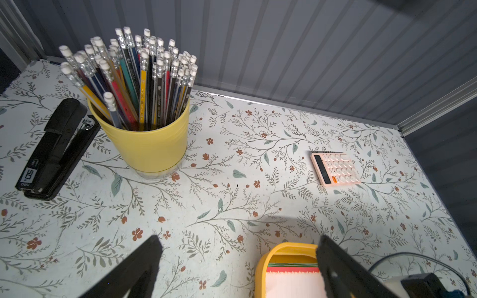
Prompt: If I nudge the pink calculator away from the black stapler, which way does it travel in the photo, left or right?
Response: Right.

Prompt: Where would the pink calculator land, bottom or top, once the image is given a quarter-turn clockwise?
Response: Bottom.

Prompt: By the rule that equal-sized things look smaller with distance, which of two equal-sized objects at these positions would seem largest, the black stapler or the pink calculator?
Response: The black stapler.

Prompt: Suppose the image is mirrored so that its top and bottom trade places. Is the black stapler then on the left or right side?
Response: Left.

